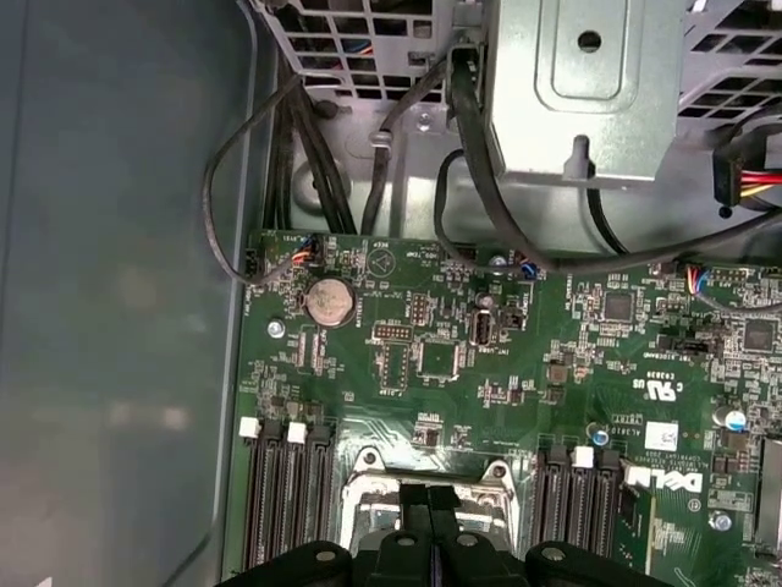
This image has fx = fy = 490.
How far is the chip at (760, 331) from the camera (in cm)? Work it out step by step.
Physical span ≈ 1.3 cm
Endpoints: (760, 319), (760, 350)
Span in the image = 350 - 319 = 31 px
Depth = focal length * physical span / span in the image = 490 * 1.3 / 31 = 20.5 cm
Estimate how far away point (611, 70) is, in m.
0.125
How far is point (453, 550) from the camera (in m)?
0.101
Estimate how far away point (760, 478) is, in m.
0.199
